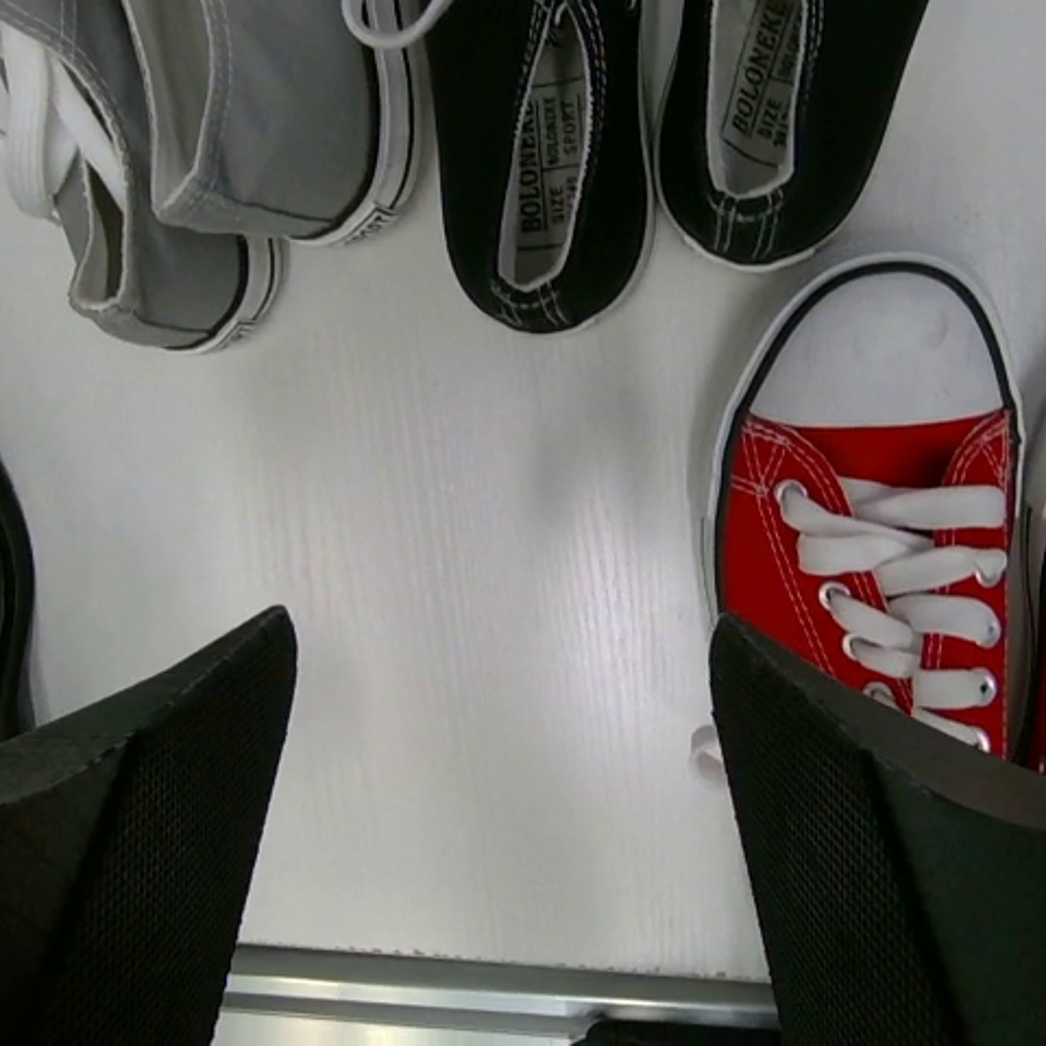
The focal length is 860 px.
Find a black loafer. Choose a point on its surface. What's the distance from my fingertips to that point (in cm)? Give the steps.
Where the fingertips would meet: at (499, 625), depth ≈ 14.9 cm
Black loafer: at (742, 162), depth ≈ 24.1 cm
Forward = object depth − fingertip depth = 24.1 − 14.9 = 9.2 cm
Right of the fingertips ≈ 6.7 cm
Down from the fingertips ≈ -12.0 cm
Distance = √(forward² + right² + down²) = √(9.2² + 6.7² + (-12.0)²) = 16.5 cm
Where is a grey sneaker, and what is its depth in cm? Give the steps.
Pixel: (282, 125)
Edges: (151, 122), (415, 122)
Span in pixels = 415 − 151 = 264 px
Actual span ≈ 7.6 cm
Depth = focal length × actual span ÷ span in pixels = 860 × 7.6 ÷ 264 = 24.8 cm
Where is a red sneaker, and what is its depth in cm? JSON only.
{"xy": [868, 452], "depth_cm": 23.5}
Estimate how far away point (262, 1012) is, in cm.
36.8
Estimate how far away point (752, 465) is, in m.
0.25
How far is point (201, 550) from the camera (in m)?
0.33
